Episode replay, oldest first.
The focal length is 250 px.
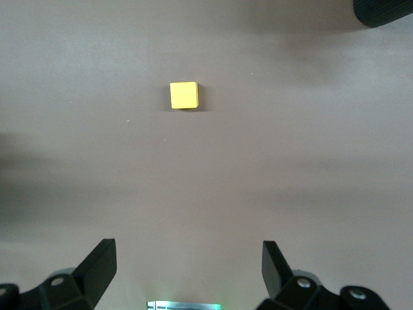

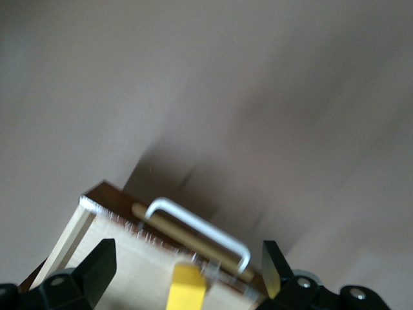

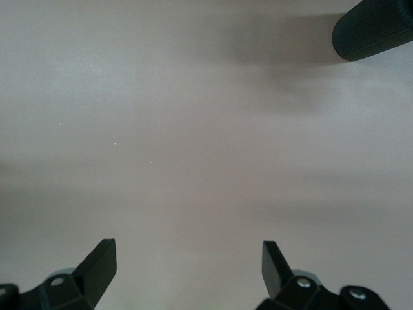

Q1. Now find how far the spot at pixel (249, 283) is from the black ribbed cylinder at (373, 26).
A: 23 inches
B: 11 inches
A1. A

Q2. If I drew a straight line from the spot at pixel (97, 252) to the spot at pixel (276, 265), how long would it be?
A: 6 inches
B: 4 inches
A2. B

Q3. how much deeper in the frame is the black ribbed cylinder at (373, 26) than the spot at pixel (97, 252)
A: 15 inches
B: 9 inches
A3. B

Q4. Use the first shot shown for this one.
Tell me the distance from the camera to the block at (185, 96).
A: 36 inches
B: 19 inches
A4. B

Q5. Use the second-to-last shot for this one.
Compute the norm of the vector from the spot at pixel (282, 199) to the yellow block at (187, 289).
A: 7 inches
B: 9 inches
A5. B

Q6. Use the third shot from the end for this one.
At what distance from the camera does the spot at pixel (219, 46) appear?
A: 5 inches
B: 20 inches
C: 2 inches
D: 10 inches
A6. B

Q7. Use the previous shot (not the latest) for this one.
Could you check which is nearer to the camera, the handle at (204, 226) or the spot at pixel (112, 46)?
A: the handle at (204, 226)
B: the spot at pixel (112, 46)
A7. A

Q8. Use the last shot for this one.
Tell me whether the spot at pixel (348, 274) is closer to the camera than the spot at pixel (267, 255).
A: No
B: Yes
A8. A

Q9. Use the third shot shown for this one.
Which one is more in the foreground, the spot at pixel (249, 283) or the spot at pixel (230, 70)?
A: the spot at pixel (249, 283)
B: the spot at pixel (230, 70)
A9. B

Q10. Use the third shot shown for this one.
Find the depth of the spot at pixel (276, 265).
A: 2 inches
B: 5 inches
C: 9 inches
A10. B

